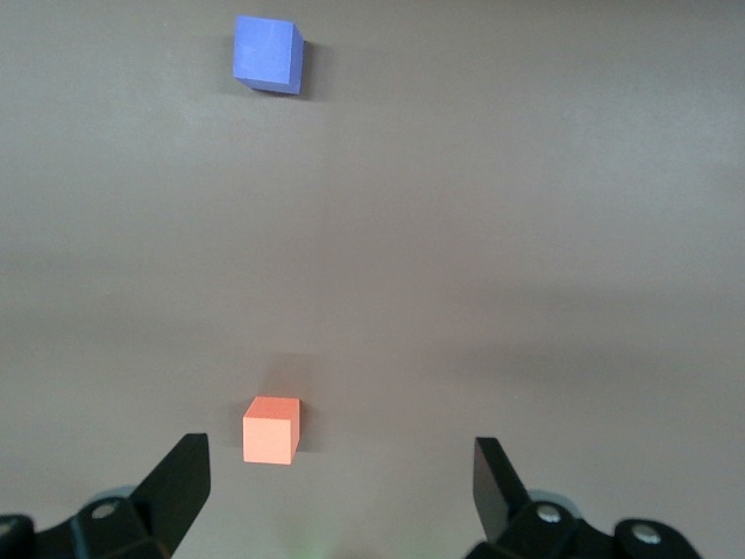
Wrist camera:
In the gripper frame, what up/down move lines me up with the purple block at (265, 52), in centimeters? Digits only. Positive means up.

26.0

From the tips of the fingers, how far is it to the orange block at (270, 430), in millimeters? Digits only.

437

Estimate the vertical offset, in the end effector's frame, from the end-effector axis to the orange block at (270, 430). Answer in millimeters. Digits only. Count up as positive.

-173

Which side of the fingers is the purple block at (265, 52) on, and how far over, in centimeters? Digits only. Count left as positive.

10.0

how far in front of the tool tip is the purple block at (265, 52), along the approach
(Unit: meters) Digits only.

0.334

